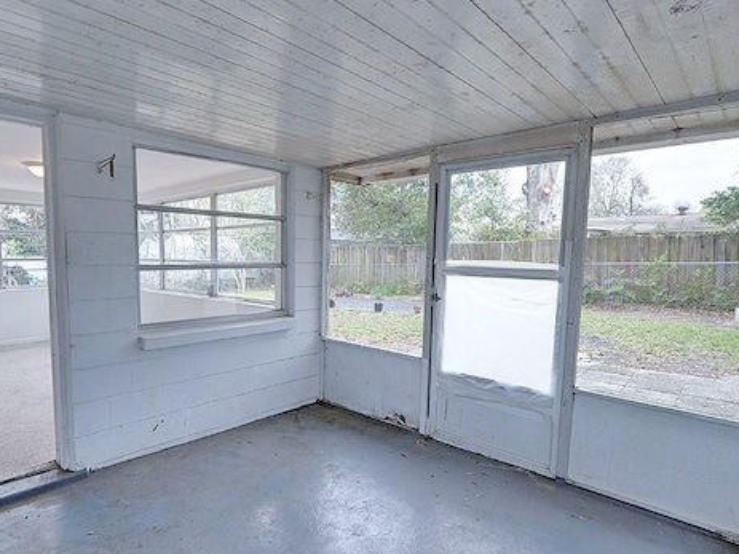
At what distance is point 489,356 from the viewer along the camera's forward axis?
10.9 feet

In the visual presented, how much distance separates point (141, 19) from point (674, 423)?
3.15 meters

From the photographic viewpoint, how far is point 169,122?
110 inches

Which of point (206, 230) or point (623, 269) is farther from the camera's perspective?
point (206, 230)

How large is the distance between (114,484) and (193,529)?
2.52ft

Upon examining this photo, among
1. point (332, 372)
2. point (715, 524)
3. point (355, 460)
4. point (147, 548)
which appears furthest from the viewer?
point (332, 372)

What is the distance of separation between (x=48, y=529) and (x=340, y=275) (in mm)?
2868

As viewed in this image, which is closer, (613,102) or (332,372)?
(613,102)

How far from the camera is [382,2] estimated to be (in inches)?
59.0

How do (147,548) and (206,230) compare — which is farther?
(206,230)

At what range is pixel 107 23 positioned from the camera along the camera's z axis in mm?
1542

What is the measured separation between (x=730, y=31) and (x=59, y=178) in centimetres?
324

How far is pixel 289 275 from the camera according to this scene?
160 inches

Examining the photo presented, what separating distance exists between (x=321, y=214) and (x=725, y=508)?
3381mm

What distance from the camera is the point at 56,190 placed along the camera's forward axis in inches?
99.8

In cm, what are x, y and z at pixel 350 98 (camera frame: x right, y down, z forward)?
(-11, -94, 241)

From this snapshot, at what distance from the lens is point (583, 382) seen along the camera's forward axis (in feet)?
9.67

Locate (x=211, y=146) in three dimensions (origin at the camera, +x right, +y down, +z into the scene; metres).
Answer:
(-1.22, -1.00, 3.38)

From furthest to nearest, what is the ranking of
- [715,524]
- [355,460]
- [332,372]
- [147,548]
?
[332,372] > [355,460] > [715,524] > [147,548]

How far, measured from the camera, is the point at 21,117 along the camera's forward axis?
239 centimetres

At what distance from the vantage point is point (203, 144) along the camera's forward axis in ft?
10.9

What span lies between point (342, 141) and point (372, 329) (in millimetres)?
1692

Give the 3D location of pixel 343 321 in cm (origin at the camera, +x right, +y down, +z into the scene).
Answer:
(-27, 43, 432)
